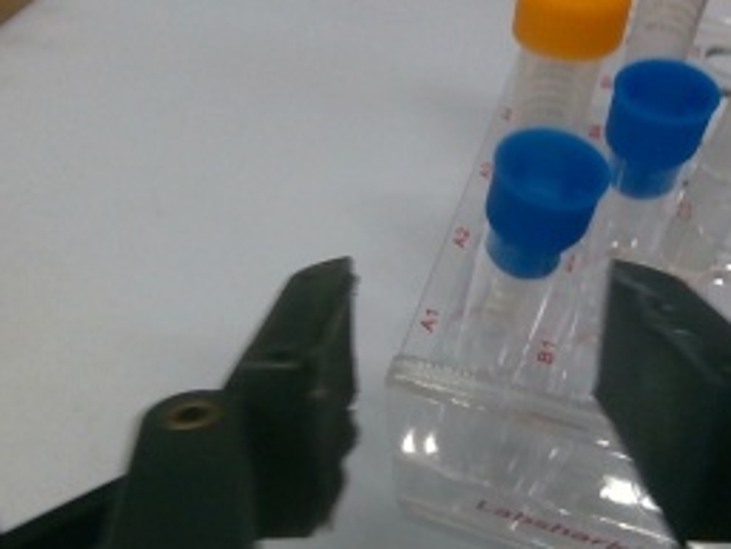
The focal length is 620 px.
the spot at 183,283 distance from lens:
9 in.
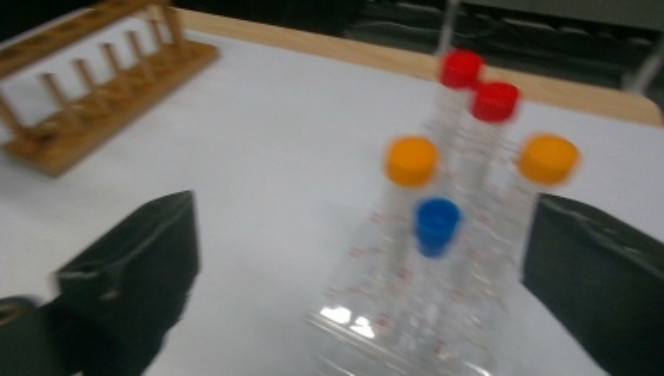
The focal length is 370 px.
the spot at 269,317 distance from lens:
9 in.
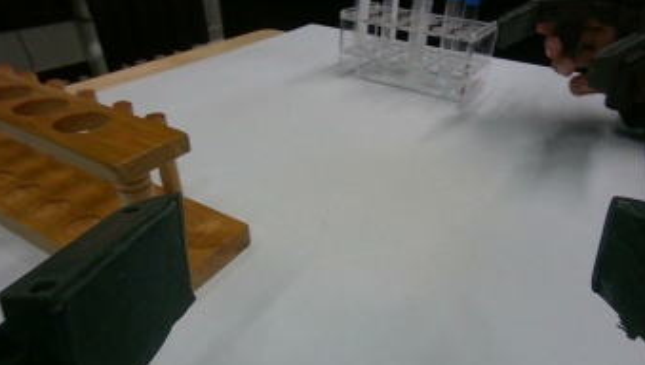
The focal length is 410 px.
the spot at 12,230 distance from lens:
10 in.
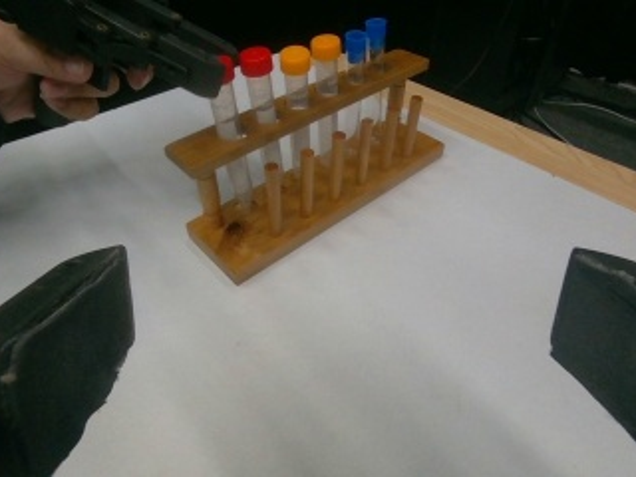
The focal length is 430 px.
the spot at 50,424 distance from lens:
2 in.
